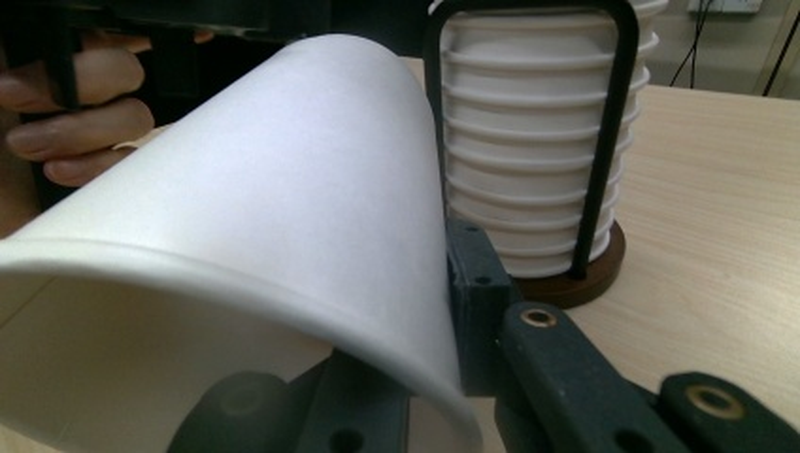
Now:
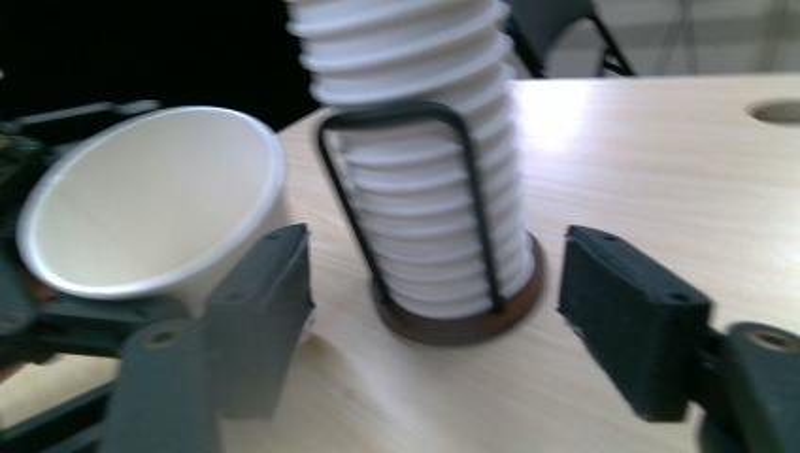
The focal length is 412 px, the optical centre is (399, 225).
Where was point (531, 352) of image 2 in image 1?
[614, 326]
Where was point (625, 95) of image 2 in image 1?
[667, 100]
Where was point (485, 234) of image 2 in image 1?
[603, 180]
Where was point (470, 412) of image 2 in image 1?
hidden
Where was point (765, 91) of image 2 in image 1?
out of view
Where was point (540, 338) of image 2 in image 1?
[624, 314]
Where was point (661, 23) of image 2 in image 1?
[663, 62]
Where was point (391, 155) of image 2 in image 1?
[521, 57]
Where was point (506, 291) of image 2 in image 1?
[591, 256]
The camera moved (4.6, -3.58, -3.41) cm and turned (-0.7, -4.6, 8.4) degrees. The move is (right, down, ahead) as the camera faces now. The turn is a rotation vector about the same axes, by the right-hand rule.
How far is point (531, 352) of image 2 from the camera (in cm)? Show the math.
Match in image 1: (614, 326)
Lens distortion: small
Corrected for the turn = (614, 326) rotated by (0.7, 4.6, -8.4) degrees = (670, 289)
Parallax in x = 670 - 531 = 139 px
Pixels from centre = 670 - 399 = 271 px
Depth = (focal length × move right - pixels from centre × move ahead) / parallax = (412 × 4.6 - 271 × (-3.41)) / 139 = (1895.2 - (-924.11)) / 139 = 2819.31 / 139 = 20.3 cm
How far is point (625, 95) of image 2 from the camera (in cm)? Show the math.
Match in image 1: (667, 100)
Lens distortion: small
Corrected for the turn = (667, 100) rotated by (0.7, 4.6, -8.4) degrees = (695, 45)
Parallax in x = 695 - 625 = 70 px
Pixels from centre = 695 - 399 = 296 px
Depth = (focal length × move right - pixels from centre × move ahead) / parallax = (412 × 4.6 - 296 × (-3.41)) / 70 = (1895.2 - (-1009.36)) / 70 = 2904.56 / 70 = 41.5 cm
